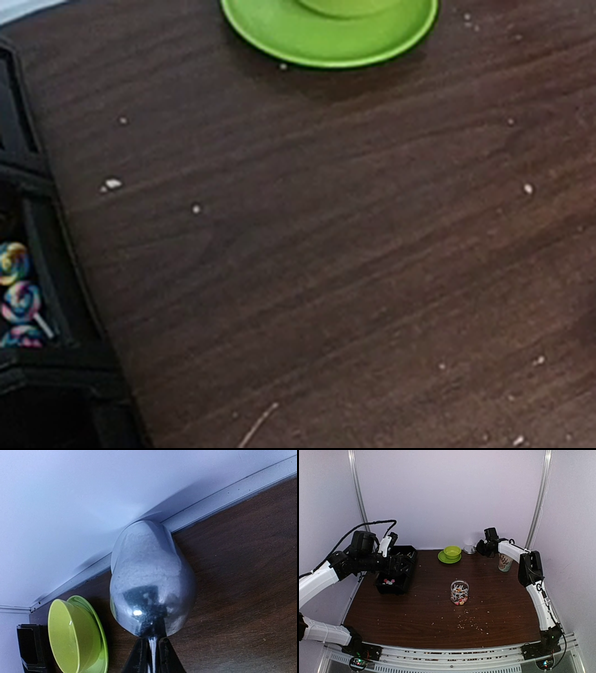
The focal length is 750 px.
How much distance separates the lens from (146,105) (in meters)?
0.474

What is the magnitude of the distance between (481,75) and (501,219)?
0.385ft

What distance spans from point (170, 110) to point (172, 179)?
0.054 metres

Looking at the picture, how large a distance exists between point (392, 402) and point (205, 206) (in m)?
0.155

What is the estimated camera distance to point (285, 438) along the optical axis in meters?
0.362

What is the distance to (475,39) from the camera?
513 mm

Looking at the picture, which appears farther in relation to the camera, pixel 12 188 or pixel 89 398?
pixel 12 188

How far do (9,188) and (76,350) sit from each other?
0.341ft

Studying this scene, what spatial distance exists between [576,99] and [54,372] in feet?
1.236

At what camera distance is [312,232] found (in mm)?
426

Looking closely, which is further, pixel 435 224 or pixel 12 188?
pixel 435 224

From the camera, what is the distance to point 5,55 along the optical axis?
449 millimetres

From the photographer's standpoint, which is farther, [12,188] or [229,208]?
[229,208]

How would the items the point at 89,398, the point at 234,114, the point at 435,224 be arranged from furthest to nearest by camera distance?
1. the point at 234,114
2. the point at 435,224
3. the point at 89,398

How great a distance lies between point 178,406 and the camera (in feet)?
1.217

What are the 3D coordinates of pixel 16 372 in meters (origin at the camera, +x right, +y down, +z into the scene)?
(-0.120, 0.061, 0.298)

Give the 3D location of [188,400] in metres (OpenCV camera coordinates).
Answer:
(-0.057, 0.088, 0.372)

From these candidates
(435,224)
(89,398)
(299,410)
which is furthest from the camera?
(435,224)

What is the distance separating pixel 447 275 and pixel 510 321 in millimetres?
44

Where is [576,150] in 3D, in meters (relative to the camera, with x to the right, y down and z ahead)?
(0.181, -0.049, 0.462)

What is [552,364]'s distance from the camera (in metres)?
0.383

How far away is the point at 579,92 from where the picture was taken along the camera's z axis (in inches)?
19.27

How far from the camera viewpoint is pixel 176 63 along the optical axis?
1.619 ft
